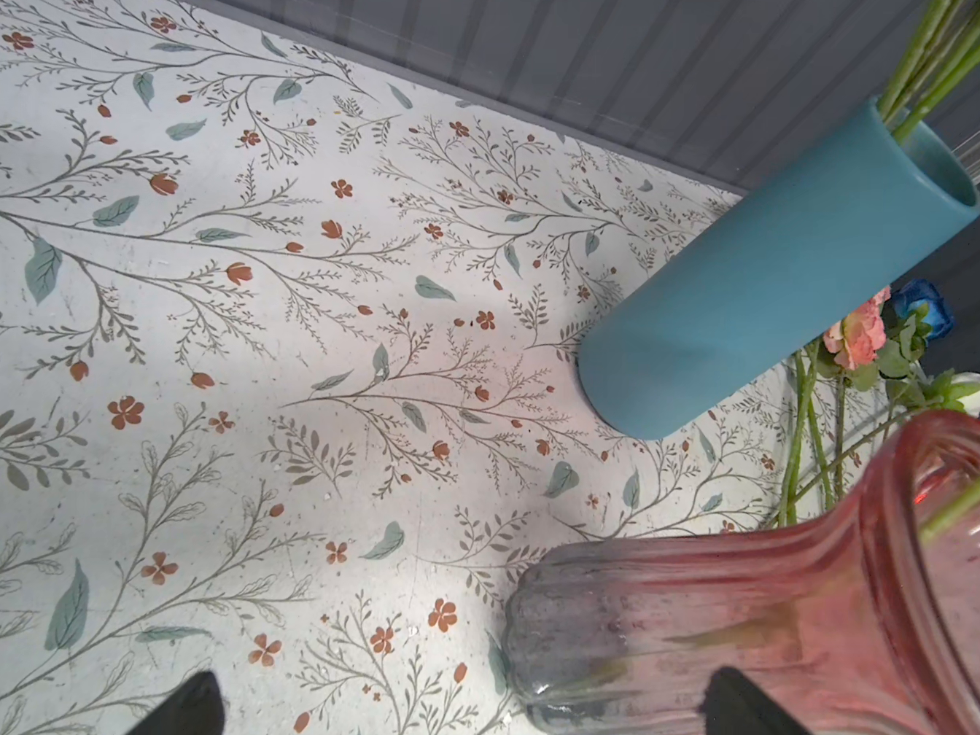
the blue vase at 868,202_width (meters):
0.081
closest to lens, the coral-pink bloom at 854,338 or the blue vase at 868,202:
blue vase
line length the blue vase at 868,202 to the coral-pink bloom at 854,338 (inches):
13.2
